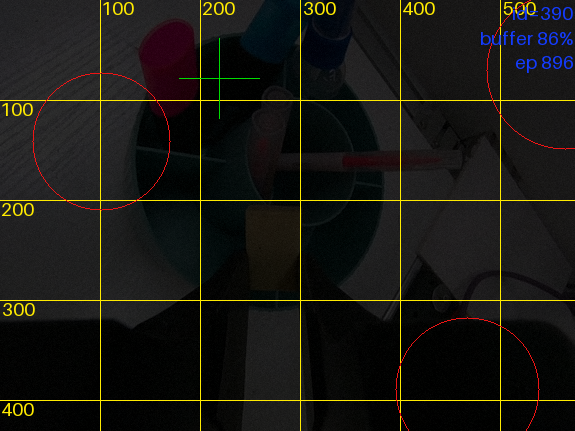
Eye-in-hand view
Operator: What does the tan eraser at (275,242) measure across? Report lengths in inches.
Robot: 0.9 inches.
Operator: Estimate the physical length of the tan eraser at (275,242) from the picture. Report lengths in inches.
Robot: 1.4 inches.
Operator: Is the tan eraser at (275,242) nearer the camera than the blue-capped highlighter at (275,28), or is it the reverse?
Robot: The tan eraser.
